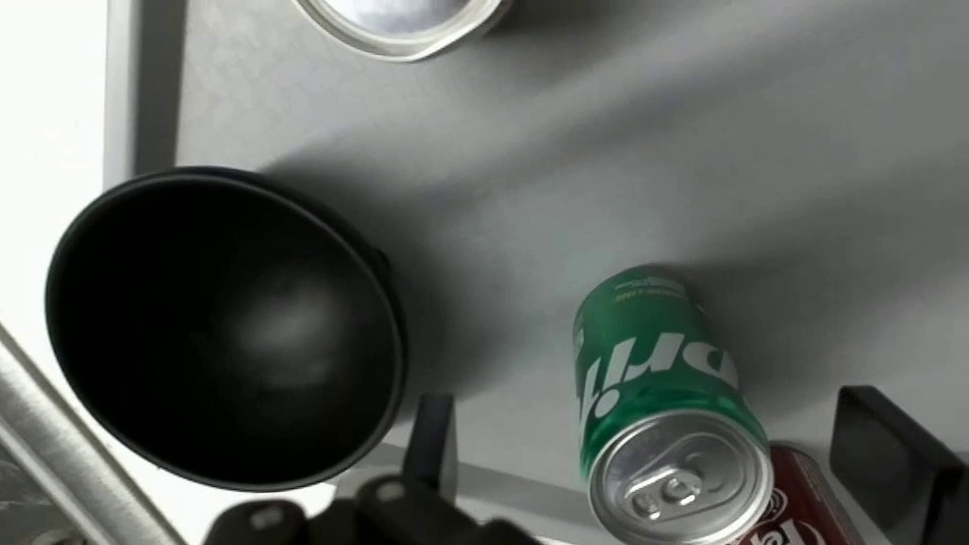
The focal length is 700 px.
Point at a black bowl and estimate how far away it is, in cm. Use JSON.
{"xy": [222, 327], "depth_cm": 28.3}
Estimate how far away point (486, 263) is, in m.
0.289
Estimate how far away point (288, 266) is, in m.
0.278
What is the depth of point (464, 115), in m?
0.263
